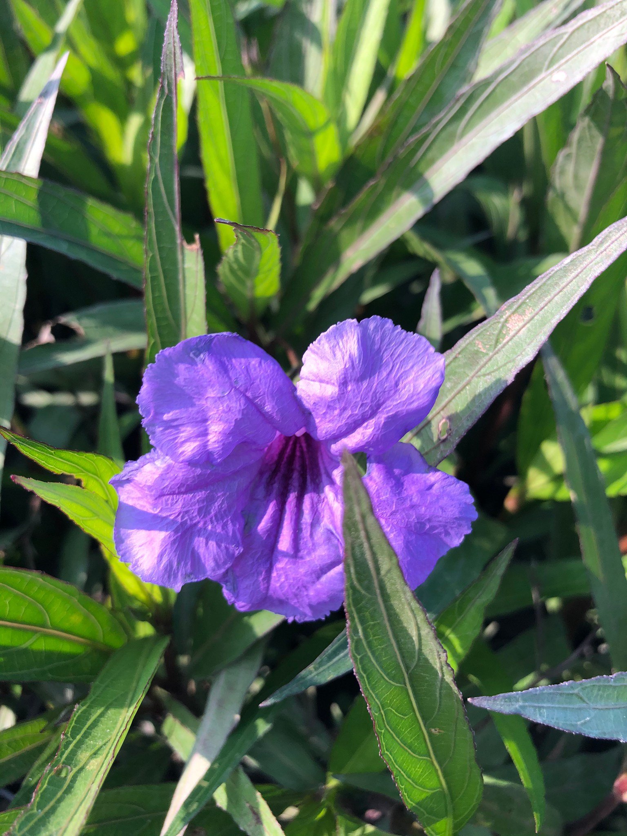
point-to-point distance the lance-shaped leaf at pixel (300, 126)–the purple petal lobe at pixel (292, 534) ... 0.08 m
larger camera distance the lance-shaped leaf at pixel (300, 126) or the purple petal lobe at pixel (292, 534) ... the lance-shaped leaf
